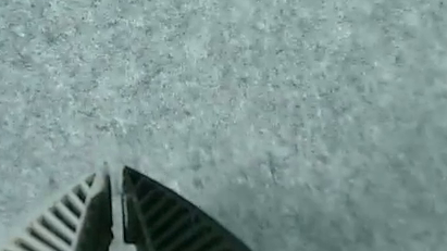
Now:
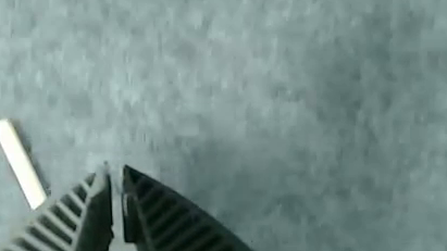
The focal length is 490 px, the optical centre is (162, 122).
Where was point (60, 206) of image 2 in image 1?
on the gripper
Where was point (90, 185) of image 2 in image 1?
on the gripper
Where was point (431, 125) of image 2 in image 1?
out of view
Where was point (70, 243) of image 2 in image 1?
on the gripper
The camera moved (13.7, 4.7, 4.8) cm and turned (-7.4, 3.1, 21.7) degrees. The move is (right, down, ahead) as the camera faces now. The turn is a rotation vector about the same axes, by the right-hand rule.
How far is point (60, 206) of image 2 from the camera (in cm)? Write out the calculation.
In image 1: it moves with the camera, so can't triangulate
Estimated depth ≈ 11.2 cm
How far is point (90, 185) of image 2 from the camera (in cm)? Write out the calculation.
In image 1: it moves with the camera, so can't triangulate
Estimated depth ≈ 12.2 cm
